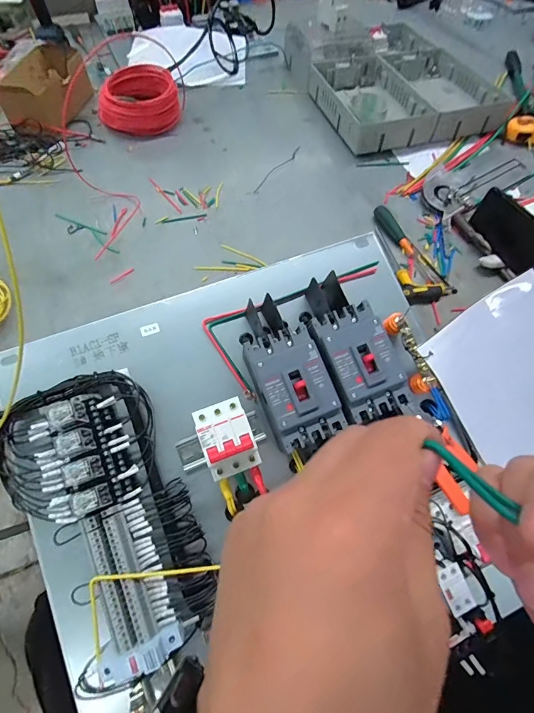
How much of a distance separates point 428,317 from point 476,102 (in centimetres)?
61.6

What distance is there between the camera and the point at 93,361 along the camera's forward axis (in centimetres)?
44.7

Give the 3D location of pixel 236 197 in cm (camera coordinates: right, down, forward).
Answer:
(-5.9, -30.5, 70.9)

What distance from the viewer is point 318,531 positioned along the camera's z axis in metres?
0.11

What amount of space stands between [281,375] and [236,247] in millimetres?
327

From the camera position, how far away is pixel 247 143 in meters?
0.81

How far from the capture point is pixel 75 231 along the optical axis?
66.2 centimetres

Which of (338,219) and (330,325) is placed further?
(338,219)

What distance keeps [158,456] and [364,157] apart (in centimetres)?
71.1

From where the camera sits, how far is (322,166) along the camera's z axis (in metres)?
0.75

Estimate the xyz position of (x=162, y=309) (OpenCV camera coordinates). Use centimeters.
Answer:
(-13.3, -6.0, 46.8)

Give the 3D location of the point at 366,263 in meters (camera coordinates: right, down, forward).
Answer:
(0.138, -0.128, 0.509)

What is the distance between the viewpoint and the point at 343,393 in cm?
40.8

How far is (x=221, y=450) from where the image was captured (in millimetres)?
377

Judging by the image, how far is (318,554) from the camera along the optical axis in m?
0.11

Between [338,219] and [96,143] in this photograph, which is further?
[96,143]

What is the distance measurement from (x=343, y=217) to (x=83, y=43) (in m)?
1.02

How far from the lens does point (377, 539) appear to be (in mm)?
109

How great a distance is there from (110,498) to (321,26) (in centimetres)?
110.5

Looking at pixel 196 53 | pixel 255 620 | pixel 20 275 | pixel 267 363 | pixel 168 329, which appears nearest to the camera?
pixel 255 620

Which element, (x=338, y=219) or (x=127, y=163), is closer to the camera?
(x=338, y=219)

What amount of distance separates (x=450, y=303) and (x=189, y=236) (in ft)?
1.47

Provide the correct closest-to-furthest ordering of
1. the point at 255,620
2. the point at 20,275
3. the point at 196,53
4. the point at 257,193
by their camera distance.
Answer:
1. the point at 255,620
2. the point at 20,275
3. the point at 257,193
4. the point at 196,53
